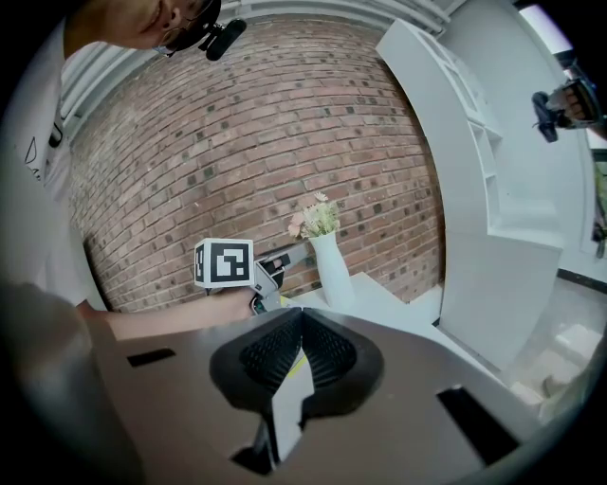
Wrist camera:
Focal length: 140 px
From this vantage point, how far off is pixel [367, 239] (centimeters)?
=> approximately 59.1 cm
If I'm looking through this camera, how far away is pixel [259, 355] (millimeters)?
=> approximately 62 mm
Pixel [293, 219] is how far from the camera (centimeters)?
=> approximately 37.4 cm
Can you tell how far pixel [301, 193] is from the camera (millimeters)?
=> approximately 523 mm
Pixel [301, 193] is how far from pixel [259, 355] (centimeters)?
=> approximately 52.1 cm
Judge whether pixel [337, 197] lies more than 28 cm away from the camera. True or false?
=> true
